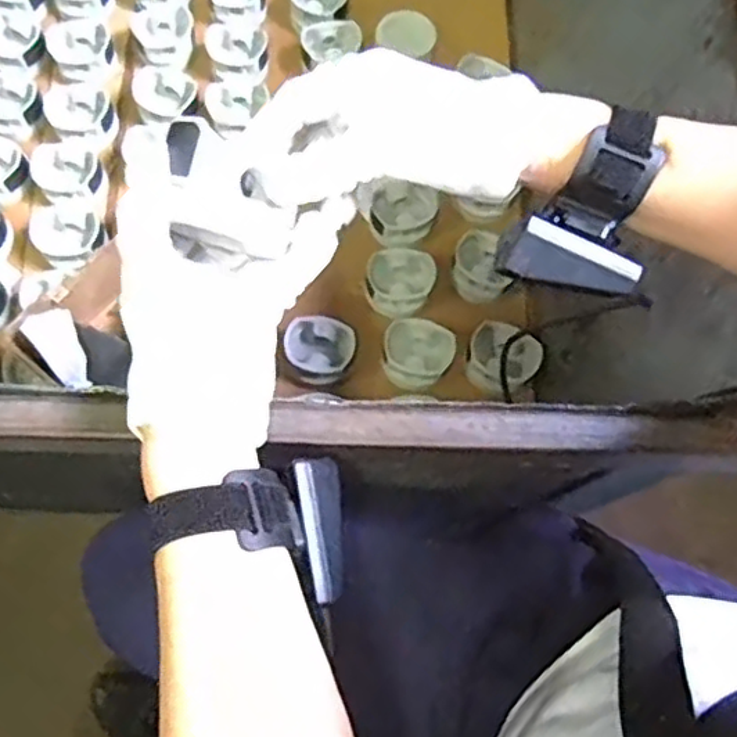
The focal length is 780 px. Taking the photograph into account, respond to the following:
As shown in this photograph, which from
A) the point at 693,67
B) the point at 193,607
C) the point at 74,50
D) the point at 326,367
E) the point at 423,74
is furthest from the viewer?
the point at 74,50

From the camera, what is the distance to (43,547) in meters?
1.035

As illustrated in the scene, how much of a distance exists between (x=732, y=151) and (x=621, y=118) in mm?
52

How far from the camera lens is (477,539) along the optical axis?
46.2cm

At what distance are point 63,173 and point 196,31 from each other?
0.256 metres

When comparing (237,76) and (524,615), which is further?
(237,76)

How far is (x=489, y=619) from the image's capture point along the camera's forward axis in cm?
45.4

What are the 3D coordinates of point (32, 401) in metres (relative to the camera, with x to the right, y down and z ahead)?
(-0.173, 0.017, 0.393)

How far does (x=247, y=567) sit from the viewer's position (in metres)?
0.328

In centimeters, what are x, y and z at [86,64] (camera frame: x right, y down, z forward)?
(-35.0, -37.8, 94.5)

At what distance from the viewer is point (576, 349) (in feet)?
2.527

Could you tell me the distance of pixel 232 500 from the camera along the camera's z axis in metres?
0.329

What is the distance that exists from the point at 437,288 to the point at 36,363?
43.5 cm

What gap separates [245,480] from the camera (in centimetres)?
34.1

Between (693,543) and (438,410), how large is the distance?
811 mm

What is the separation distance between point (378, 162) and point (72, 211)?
0.600 metres

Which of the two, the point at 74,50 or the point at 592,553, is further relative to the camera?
the point at 74,50

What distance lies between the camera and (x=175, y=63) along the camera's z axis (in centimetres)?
95.5

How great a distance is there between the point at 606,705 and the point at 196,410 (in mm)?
235

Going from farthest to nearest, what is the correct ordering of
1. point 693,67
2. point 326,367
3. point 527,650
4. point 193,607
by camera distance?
point 326,367
point 693,67
point 527,650
point 193,607

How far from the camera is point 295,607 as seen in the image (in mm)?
333

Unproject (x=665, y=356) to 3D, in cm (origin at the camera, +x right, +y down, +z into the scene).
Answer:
(21.7, -0.9, 59.1)

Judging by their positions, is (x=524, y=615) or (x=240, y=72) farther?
(x=240, y=72)
